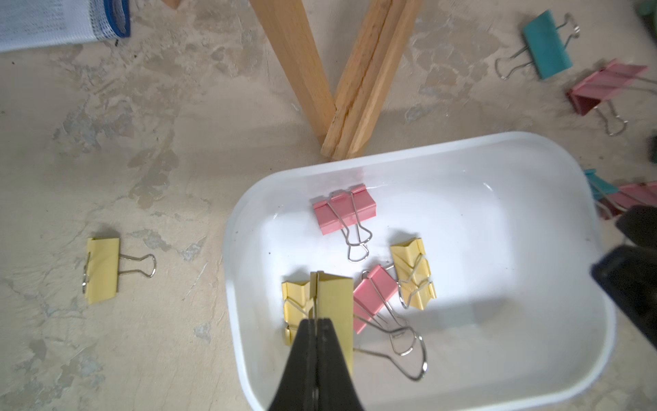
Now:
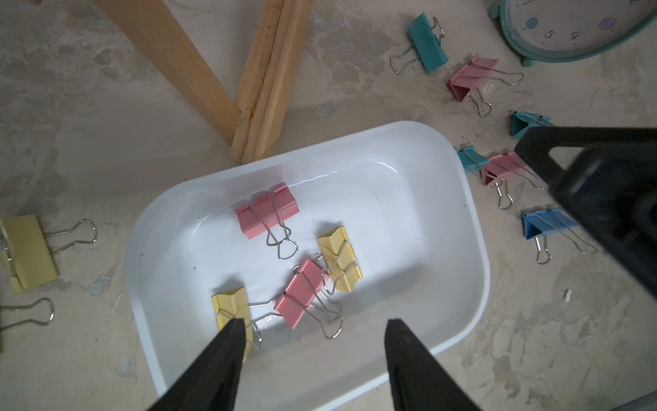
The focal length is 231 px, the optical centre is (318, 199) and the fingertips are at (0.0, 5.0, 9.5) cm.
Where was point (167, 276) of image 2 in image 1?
[249, 256]
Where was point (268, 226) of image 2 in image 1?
[343, 225]
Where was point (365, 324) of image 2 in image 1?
[434, 348]
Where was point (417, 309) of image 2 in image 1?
[499, 348]
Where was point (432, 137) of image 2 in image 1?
[555, 155]
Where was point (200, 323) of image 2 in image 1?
[268, 306]
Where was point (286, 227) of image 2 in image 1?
[366, 229]
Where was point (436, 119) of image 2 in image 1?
[548, 133]
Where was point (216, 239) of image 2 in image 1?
[292, 229]
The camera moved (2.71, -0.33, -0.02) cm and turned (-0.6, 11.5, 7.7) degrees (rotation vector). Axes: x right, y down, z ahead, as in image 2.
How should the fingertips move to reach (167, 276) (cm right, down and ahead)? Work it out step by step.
Same point in image 1: (249, 256)
Lens distortion: small
Without the rotation = (249, 256) rotated by (0.6, -11.5, -7.7) degrees = (204, 271)
Shift in x = 204 − 167 = 37 px
Pixels from centre = 204 − 318 = -114 px
Depth = (focal length × move right − pixels from centre × move ahead) ÷ shift = (231 × 2.71 − (-114) × (-0.02)) ÷ 37 = (626.01 − 2.28) ÷ 37 = 623.73 ÷ 37 = 16.9 cm
Right of the camera ≈ -11.1 cm
Down from the camera ≈ 5.3 cm
Offset = (right, down, depth) − fingertips = (-11.1, 5.3, 16.9) − (0.0, 5.0, 9.5) = (-11.1, 0.3, 7.4) cm
Between the fingers? no
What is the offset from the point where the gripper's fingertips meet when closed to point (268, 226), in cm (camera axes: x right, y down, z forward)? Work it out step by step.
Same point in image 1: (343, 225)
Lens distortion: small
Without the rotation = (343, 225) rotated by (0.6, -11.5, -7.7) degrees = (300, 222)
Shift in x = 300 − 268 = 32 px
Pixels from centre = 300 − 318 = -18 px
Depth = (focal length × move right − pixels from centre × move ahead) ÷ shift = (231 × 2.71 − (-18) × (-0.02)) ÷ 32 = (626.01 − 0.36) ÷ 32 = 625.65 ÷ 32 = 19.6 cm
Right of the camera = (x − centre x) × depth ÷ focal length = (268 − 318) × 19.6 ÷ 231 = -4.2 cm
Down from the camera = (y − centre y) × depth ÷ focal length = (226 − 199) × 19.6 ÷ 231 = 2.3 cm
Offset = (right, down, depth) − fingertips = (-4.2, 2.3, 19.6) − (0.0, 5.0, 9.5) = (-4.2, -2.7, 10.1) cm
Between the fingers? no
